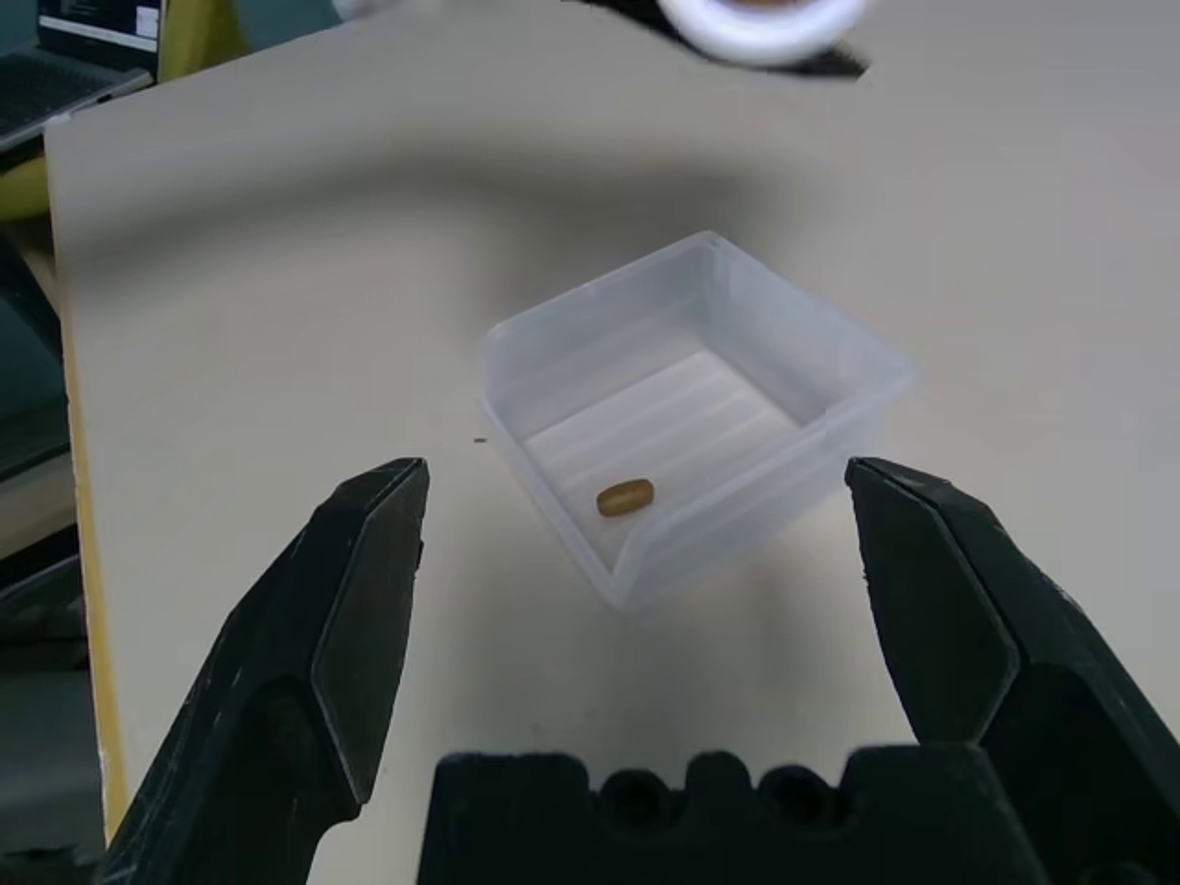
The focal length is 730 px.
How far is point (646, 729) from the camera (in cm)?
18.2
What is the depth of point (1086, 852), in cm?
7.1
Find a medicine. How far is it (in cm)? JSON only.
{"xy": [629, 496], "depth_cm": 22.1}
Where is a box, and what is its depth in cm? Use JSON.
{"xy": [686, 369], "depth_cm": 26.2}
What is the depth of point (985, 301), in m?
0.26
